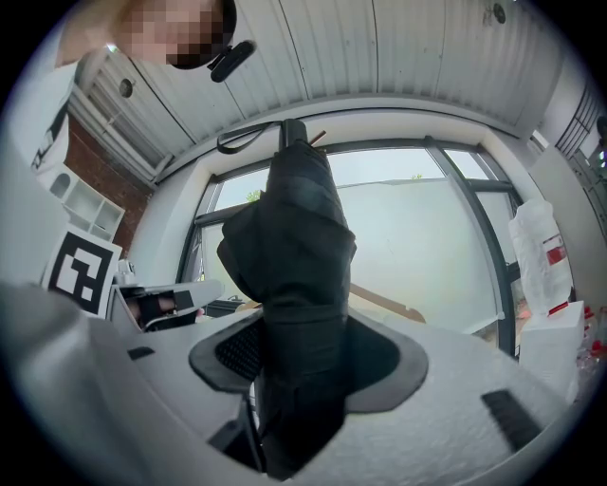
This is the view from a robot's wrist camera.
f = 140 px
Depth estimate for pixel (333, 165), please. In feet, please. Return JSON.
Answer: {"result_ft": 4.2}
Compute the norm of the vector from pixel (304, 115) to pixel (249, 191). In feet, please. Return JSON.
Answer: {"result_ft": 3.2}
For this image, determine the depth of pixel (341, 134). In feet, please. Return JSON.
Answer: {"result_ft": 4.0}
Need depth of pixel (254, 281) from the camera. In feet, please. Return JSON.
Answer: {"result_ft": 0.3}
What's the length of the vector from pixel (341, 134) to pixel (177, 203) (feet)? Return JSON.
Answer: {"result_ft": 5.8}
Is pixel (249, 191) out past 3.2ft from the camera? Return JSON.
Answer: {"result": true}
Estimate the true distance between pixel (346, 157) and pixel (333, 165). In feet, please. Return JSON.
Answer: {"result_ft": 0.6}
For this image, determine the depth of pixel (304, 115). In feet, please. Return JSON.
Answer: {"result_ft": 3.7}
